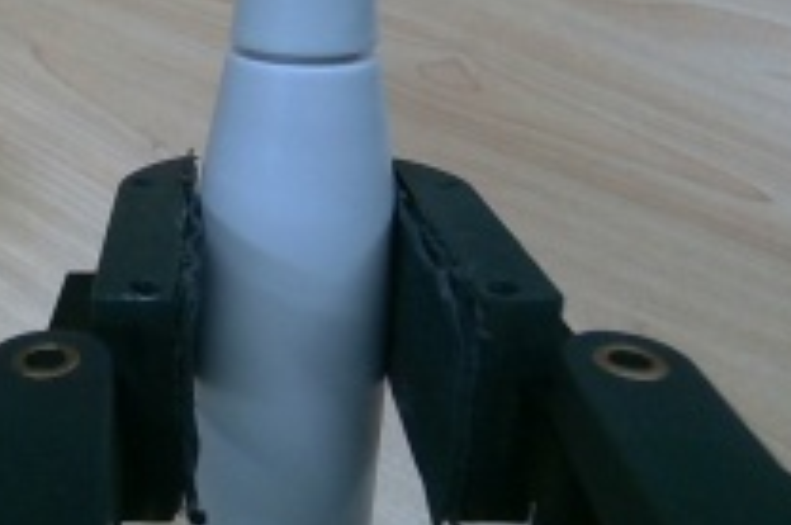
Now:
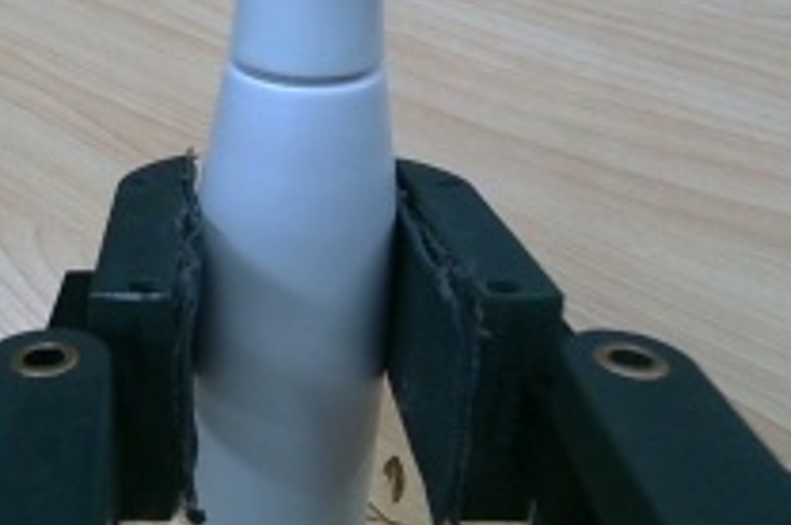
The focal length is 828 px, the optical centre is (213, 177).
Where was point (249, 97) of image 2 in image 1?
moved
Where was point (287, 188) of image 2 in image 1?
moved
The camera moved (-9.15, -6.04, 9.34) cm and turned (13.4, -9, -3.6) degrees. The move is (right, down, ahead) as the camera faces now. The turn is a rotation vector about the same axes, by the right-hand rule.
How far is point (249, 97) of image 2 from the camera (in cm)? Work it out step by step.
Match in image 1: it moved, so can't triangulate
Depth by eye ≈ 8.6 cm
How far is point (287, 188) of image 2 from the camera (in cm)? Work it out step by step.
Match in image 1: it moved, so can't triangulate
Depth by eye ≈ 8.5 cm
